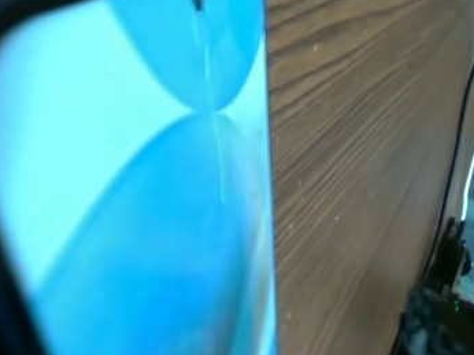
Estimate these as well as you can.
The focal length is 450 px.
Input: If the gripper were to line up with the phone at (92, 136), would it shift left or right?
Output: left
